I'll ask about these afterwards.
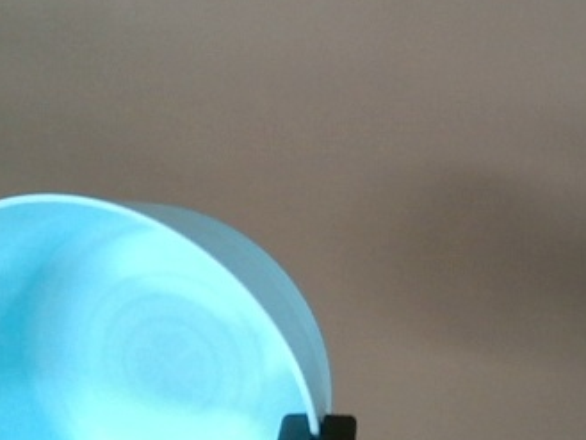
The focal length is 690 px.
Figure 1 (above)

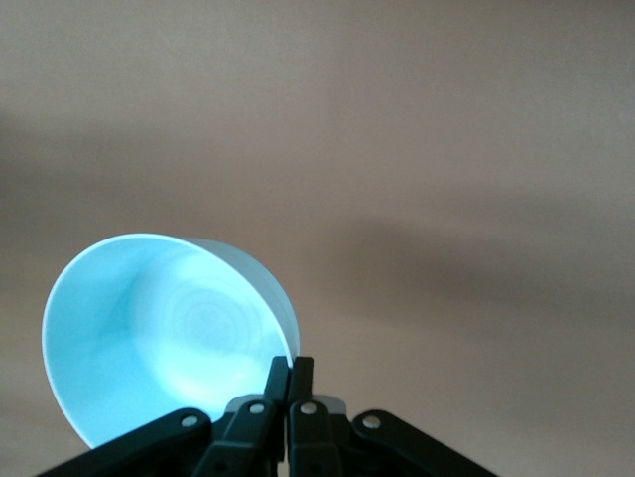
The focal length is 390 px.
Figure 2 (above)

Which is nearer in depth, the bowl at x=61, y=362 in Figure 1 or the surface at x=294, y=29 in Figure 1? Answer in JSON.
{"value": "bowl at x=61, y=362 in Figure 1"}
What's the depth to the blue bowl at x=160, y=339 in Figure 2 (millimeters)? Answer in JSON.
{"value_mm": 202}
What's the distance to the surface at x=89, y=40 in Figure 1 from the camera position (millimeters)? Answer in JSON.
{"value_mm": 478}
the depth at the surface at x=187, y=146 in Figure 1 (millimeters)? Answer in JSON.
{"value_mm": 486}
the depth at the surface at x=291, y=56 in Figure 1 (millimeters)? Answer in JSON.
{"value_mm": 447}
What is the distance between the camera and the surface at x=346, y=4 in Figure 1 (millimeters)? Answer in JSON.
{"value_mm": 428}
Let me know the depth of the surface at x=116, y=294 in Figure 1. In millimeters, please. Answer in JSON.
{"value_mm": 205}
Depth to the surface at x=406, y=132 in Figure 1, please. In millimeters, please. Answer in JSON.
{"value_mm": 445}
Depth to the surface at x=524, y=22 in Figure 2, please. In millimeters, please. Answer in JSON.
{"value_mm": 372}
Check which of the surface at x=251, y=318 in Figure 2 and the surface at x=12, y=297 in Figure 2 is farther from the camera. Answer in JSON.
{"value": "surface at x=12, y=297 in Figure 2"}
